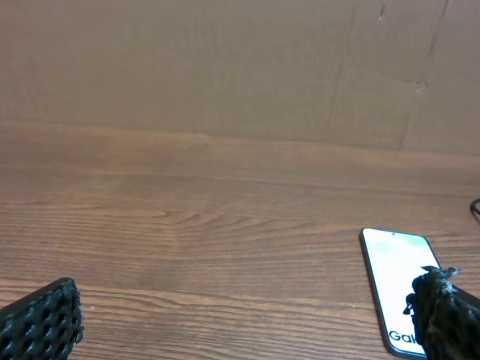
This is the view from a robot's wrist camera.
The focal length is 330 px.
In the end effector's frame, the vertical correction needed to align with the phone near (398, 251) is 15.5 cm down.
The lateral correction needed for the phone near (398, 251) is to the right.
